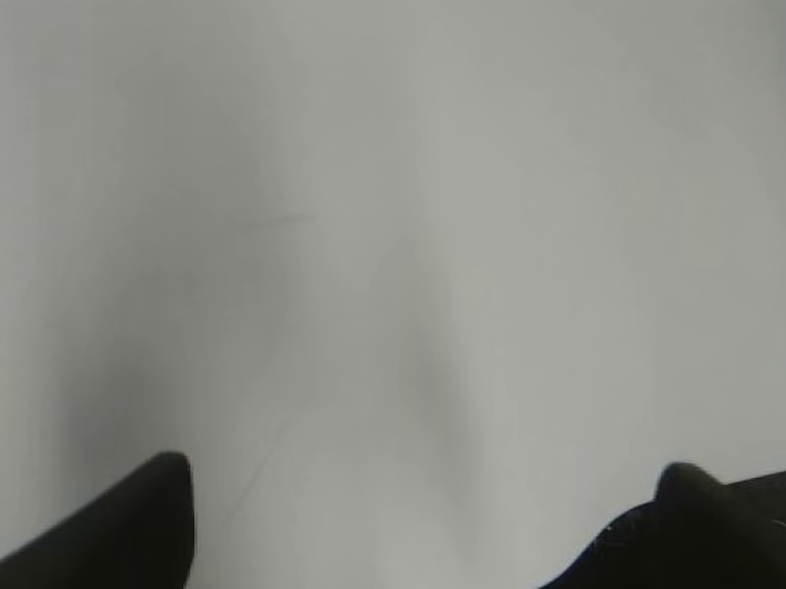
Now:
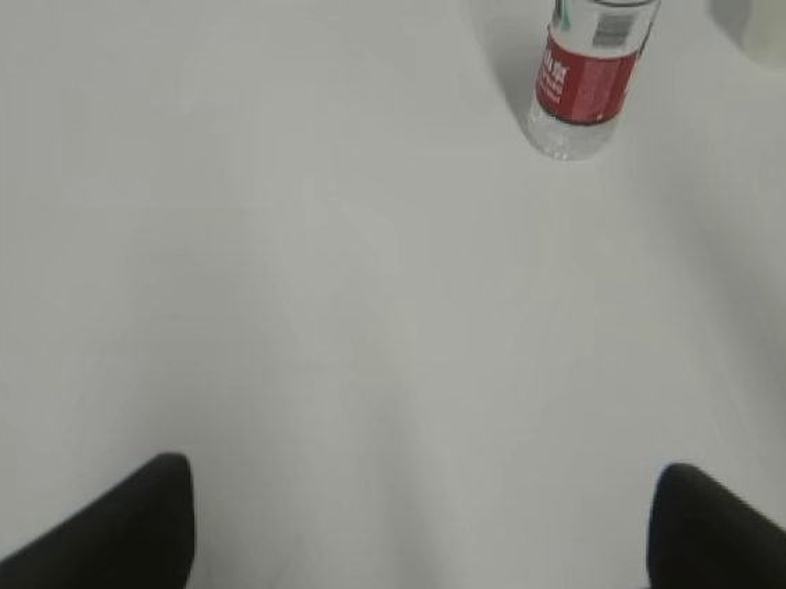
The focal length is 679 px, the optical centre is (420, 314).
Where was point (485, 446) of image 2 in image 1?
[502, 328]
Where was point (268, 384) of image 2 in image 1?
[228, 246]
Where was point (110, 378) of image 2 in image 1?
[27, 239]
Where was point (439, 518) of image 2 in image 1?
[445, 419]
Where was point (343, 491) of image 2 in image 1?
[329, 385]
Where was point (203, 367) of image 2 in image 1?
[142, 223]
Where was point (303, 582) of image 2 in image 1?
[287, 493]
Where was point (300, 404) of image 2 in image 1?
[270, 274]
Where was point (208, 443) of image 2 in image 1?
[161, 326]
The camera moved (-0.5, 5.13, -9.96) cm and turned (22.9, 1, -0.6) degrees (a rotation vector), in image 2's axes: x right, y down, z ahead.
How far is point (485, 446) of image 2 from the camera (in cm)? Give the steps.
In image 1: (502, 328)
Lens distortion: small
Corrected for the turn = (502, 328) rotated by (-22.9, -1, 0.6) degrees = (495, 618)
Parallax in y = 618 − 446 = 172 px
Pixels from centre = 618 − 314 = 304 px
Depth = (focal length × move down − pixels from centre × move ahead) / parallax = (679 × 5.13 − 304 × (-9.96)) / 172 = (3483.27 − (-3027.84)) / 172 = 6511.11 / 172 = 37.9 cm
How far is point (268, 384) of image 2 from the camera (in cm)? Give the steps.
In image 1: (228, 246)
Lens distortion: small
Corrected for the turn = (228, 246) rotated by (-22.9, -1, 0.6) degrees = (206, 522)
Parallax in y = 522 − 384 = 138 px
Pixels from centre = 522 − 314 = 208 px
Depth = (focal length × move down − pixels from centre × move ahead) / parallax = (679 × 5.13 − 208 × (-9.96)) / 138 = (3483.27 − (-2071.68)) / 138 = 5554.95 / 138 = 40.3 cm
